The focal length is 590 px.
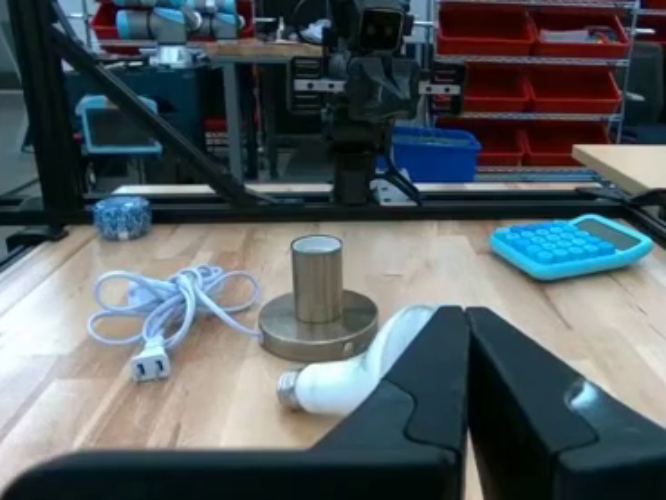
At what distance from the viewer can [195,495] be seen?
37mm

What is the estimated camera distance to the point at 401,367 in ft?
0.258

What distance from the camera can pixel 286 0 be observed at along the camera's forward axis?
273.2 centimetres

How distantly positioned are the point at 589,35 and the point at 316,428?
3.207 m

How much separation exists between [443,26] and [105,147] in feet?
5.537

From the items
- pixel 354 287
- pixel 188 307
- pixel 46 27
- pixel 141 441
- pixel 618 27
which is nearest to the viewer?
pixel 141 441

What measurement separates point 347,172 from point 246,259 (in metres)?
0.180

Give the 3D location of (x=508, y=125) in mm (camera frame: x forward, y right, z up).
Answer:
(3153, 981, 696)

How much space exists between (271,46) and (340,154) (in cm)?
149.4

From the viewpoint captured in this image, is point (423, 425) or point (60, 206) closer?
point (423, 425)

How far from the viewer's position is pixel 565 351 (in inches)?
17.34

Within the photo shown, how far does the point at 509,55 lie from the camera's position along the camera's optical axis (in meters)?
2.885

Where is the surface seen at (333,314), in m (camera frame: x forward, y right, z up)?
(0.467, 0.002, -0.051)

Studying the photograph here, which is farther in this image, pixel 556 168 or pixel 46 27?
pixel 556 168

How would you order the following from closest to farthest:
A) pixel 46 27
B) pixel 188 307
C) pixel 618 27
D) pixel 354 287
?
pixel 188 307 < pixel 354 287 < pixel 46 27 < pixel 618 27

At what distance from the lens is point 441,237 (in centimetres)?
67.8

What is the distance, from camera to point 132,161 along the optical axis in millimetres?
2509

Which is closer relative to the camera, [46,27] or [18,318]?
[18,318]

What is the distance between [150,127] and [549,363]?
2.273 feet

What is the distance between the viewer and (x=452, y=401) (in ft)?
0.224

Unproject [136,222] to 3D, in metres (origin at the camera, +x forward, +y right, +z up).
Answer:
(0.701, -0.221, 0.032)

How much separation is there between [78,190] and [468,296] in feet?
1.642

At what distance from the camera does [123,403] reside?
406mm
